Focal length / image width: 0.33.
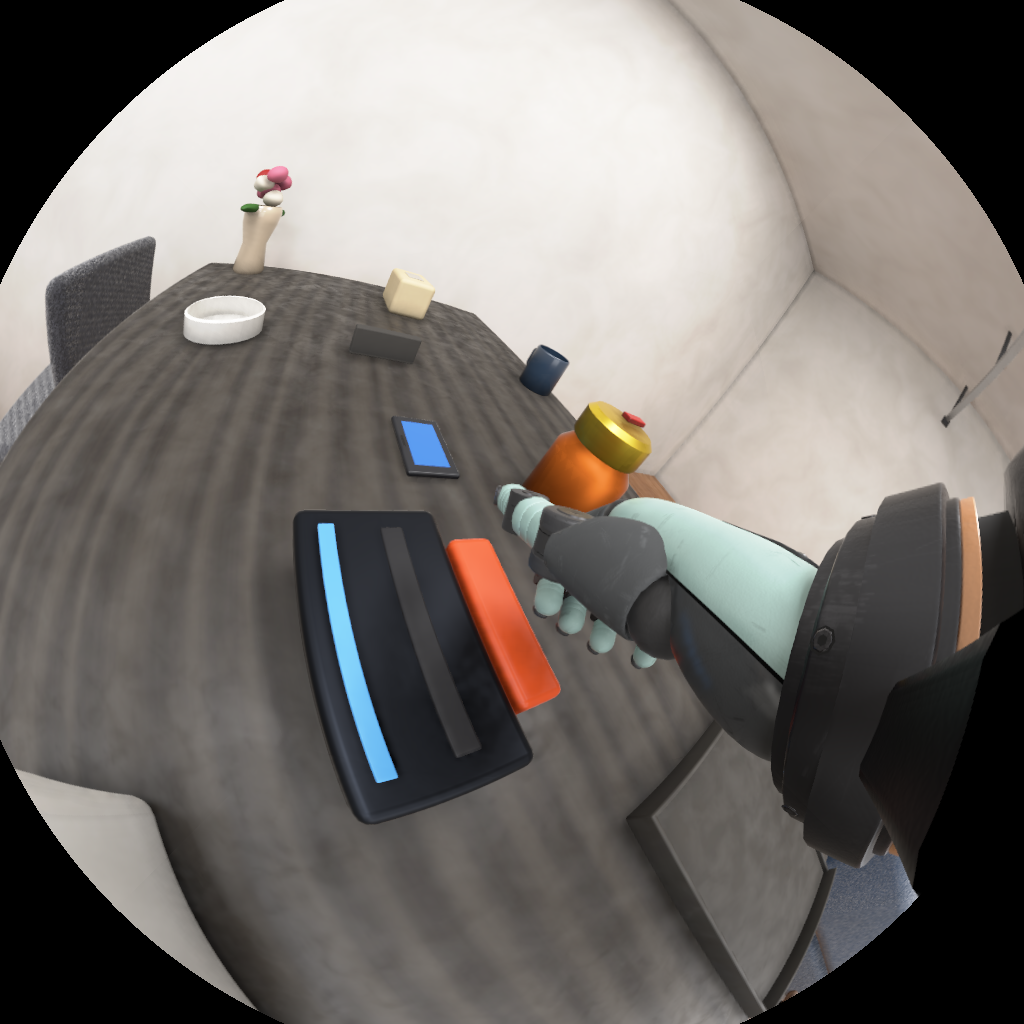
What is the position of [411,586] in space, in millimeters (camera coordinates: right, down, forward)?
(-57, 42, 182)

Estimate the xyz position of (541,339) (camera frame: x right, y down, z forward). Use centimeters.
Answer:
(14.6, -85.7, 152.5)

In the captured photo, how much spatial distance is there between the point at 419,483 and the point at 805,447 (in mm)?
3054

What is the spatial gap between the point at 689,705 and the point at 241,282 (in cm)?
119.8

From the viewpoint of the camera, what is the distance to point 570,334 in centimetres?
156.0

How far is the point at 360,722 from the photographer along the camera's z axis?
115 mm

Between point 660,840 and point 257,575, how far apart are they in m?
0.371

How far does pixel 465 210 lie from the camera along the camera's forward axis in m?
0.895

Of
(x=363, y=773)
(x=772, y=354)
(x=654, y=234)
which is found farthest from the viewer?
(x=772, y=354)

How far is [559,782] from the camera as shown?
196 millimetres

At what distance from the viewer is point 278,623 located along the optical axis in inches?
7.26

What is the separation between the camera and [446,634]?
0.572 ft

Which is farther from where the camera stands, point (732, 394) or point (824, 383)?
point (732, 394)

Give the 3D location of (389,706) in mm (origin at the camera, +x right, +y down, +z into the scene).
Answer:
(-57, 90, 132)

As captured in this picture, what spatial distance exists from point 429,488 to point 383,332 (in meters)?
0.326

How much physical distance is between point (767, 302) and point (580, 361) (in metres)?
1.896

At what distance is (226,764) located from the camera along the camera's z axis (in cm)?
10.4

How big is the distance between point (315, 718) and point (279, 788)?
5.4 centimetres

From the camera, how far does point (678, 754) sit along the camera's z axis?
0.831 ft

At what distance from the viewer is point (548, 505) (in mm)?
124

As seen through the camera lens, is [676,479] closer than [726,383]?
No

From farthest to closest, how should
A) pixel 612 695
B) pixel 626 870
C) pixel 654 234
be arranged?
pixel 654 234 → pixel 612 695 → pixel 626 870

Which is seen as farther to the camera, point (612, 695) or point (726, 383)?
point (726, 383)
